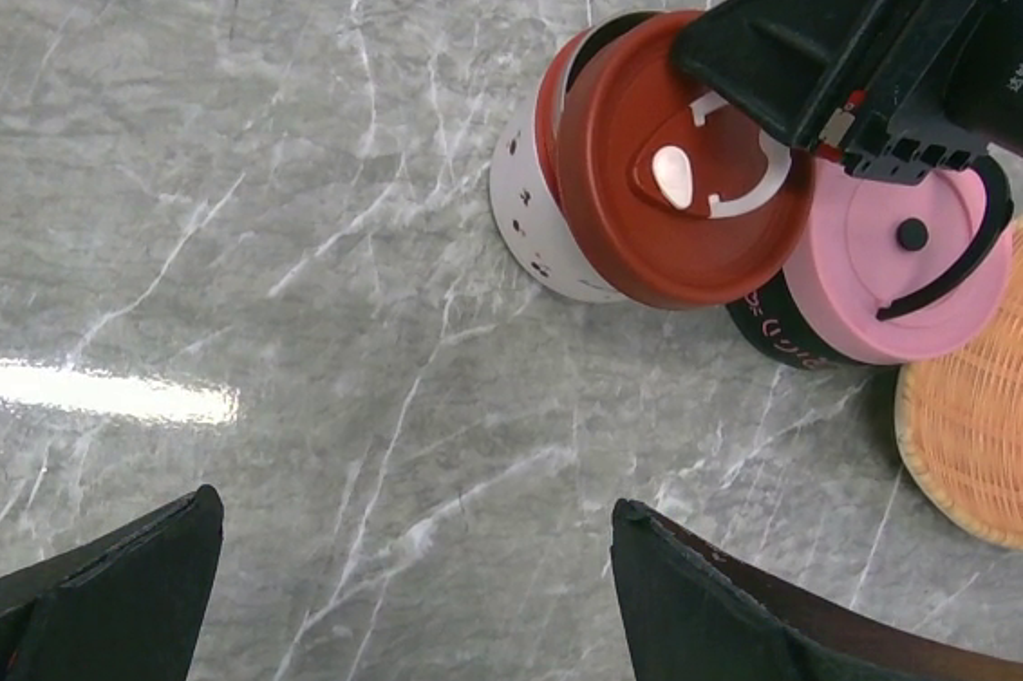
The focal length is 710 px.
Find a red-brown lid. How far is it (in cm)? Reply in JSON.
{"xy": [631, 114], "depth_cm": 26.4}
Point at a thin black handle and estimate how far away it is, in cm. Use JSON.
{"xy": [980, 250], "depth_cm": 30.3}
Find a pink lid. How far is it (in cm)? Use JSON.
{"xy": [848, 268], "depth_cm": 33.2}
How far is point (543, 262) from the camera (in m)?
0.328
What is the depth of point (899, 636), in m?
0.079
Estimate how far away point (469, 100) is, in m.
0.358
